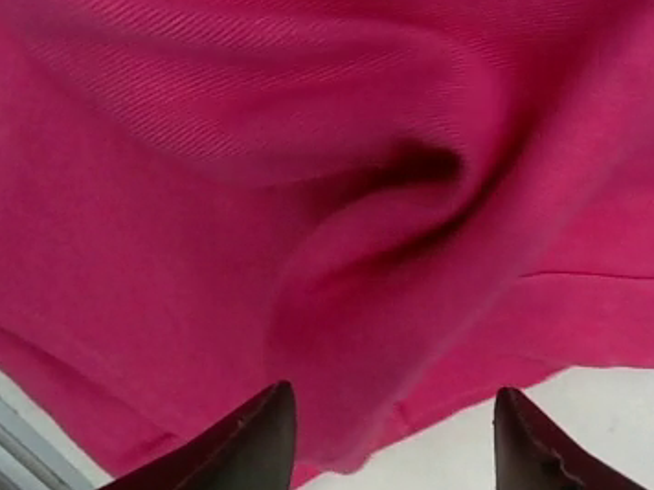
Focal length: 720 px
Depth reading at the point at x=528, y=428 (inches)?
4.2 in, roughly.
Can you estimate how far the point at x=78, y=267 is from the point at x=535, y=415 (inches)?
About 7.2 in apart.
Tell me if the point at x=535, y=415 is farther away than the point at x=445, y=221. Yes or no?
no
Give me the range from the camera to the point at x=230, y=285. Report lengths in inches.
9.9 in.
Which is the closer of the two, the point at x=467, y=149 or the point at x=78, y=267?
The point at x=467, y=149, it seems.
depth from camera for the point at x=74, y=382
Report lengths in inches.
Approximately 10.4 in.
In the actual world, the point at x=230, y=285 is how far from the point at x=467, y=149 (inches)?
It's about 4.3 in.
